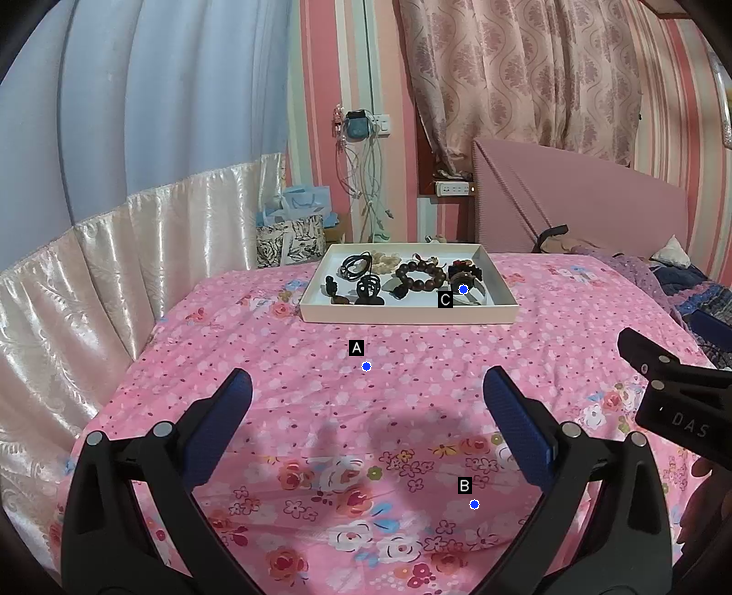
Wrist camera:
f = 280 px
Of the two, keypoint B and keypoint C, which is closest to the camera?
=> keypoint B
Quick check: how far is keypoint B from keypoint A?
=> approx. 20.9 centimetres
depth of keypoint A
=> approx. 34.2 centimetres
